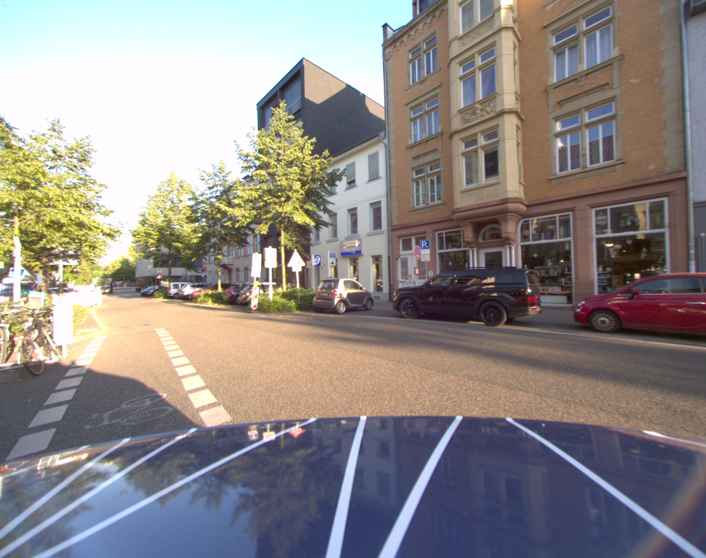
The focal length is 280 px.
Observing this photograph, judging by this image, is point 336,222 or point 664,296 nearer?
point 664,296

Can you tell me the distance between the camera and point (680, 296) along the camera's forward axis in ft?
19.4

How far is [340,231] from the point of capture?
20.5 meters

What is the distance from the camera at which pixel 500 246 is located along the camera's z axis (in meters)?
12.3

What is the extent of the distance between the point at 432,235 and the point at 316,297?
7.00m

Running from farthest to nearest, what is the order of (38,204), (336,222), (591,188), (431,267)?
(336,222) → (431,267) → (591,188) → (38,204)

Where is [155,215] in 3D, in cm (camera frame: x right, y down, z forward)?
(-2087, -676, 3092)

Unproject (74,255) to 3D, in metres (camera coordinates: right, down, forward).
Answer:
(-18.14, -1.55, 19.30)

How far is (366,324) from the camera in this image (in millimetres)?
9704

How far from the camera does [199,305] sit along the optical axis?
22163mm

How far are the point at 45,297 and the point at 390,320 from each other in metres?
17.9

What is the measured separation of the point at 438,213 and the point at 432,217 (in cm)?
40

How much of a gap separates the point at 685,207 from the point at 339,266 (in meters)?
16.7

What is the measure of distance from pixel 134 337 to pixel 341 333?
21.2 ft

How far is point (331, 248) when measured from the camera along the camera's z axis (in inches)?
837

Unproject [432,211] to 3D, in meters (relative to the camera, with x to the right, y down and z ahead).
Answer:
(4.28, -3.59, 14.91)

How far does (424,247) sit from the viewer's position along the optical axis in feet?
43.0

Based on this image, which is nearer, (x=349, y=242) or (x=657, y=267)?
(x=657, y=267)

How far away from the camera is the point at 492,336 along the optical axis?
24.2 feet

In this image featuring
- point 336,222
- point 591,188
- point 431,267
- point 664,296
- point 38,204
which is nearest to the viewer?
point 664,296

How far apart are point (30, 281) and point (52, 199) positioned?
632 inches

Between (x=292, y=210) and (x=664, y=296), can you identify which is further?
(x=292, y=210)

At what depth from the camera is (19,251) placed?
872cm
